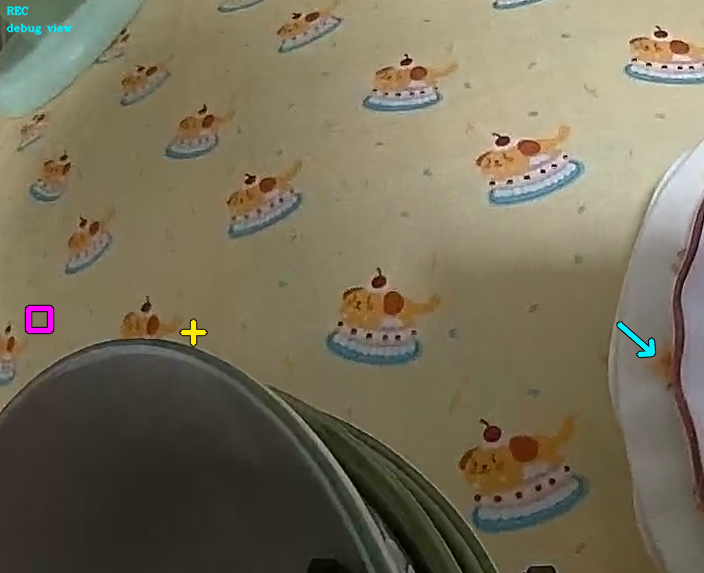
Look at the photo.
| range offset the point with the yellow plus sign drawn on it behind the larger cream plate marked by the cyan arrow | 12 cm |
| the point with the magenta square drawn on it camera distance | 32 cm |
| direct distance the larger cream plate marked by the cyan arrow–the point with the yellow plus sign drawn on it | 19 cm |
